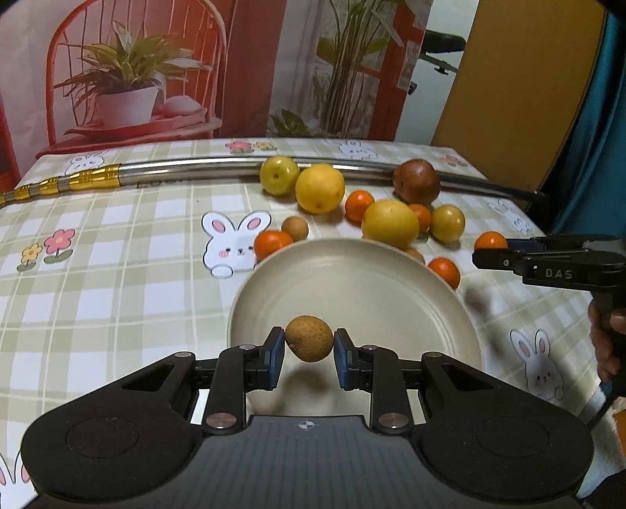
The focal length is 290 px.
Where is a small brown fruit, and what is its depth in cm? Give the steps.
Position in the image: (309, 339)
Edge pixels: (291, 320), (327, 356)
Apparent span = sqrt((327 - 291)^2 + (356 - 320)^2) = 51 px
Real span ≈ 2.7 cm
Depth = focal length * real span / apparent span = 290 * 2.7 / 51 = 15.4 cm
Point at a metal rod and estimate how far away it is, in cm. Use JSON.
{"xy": [196, 170], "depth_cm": 32.8}
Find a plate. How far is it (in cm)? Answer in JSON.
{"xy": [391, 298], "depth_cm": 25.1}
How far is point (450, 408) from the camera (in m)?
0.060
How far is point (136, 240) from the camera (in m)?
0.255
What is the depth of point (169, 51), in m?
0.422
